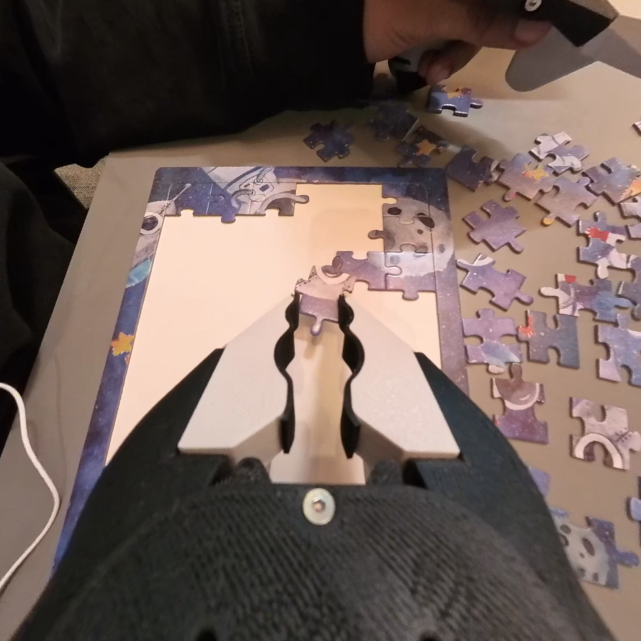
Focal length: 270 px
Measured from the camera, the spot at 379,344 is 9.7 centimetres away.
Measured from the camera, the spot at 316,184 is 19.6 centimetres away.
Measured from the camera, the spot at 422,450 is 6.3 centimetres away.
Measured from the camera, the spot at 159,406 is 7.3 centimetres away.
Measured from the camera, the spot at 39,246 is 17.8 centimetres away.
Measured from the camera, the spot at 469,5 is 13.4 centimetres away.
